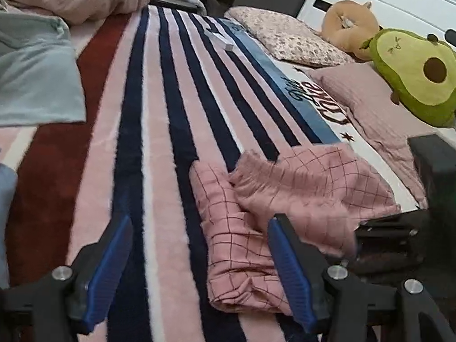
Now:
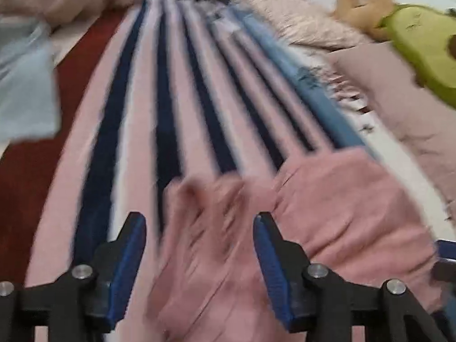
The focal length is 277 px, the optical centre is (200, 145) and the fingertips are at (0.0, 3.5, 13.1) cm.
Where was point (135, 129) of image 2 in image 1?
[152, 124]
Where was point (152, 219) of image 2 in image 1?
[177, 201]
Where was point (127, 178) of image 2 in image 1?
[151, 164]
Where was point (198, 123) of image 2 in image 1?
[205, 123]
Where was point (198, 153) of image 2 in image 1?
[207, 147]
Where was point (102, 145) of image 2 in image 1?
[125, 134]
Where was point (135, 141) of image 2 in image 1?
[153, 133]
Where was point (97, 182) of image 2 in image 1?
[125, 165]
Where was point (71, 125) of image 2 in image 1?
[96, 115]
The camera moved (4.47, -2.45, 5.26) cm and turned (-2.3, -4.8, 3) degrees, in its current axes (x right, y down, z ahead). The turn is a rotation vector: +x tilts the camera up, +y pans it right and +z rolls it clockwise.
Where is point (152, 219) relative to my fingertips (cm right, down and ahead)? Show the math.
Match in image 1: (177, 201)
Lens distortion: small
With the camera's turn undone = (177, 201) rotated by (2.3, 4.8, -3) degrees = (203, 190)
Shift in x = 203 - 152 = 51 px
Pixels from centre = 203 - 200 = 3 px
Depth = (focal length * move right - pixels from centre * move ahead) / shift = (277 * 4.47 - 3 * 5.26) / 51 = (1238.19 - 15.78) / 51 = 1222.41 / 51 = 24.0 cm
Right of the camera: about -4.3 cm
Down from the camera: about 6.6 cm
From the fingertips = (right, down, depth) - fingertips = (-4.3, 6.6, 24.0) - (0.0, 3.5, 13.1) = (-4.3, 3.1, 10.9) cm
Between the fingers? no
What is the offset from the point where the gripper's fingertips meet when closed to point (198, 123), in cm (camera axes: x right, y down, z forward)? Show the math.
Match in image 1: (205, 123)
Lens distortion: small
With the camera's turn undone = (205, 123) rotated by (2.3, 4.8, -3) degrees = (227, 111)
Shift in x = 227 - 198 = 29 px
Pixels from centre = 227 - 200 = 27 px
Depth = (focal length * move right - pixels from centre * move ahead) / shift = (277 * 4.47 - 27 * 5.26) / 29 = (1238.19 - 142.02) / 29 = 1096.17 / 29 = 37.8 cm
Right of the camera = (x - centre x) * depth / focal length = (198 - 200) * 37.8 / 277 = -0.3 cm
Down from the camera = (y - centre y) * depth / focal length = (123 - 145) * 37.8 / 277 = -3.0 cm
From the fingertips = (right, down, depth) - fingertips = (-0.3, -3.0, 37.8) - (0.0, 3.5, 13.1) = (-0.3, -6.5, 24.7) cm
Between the fingers? no
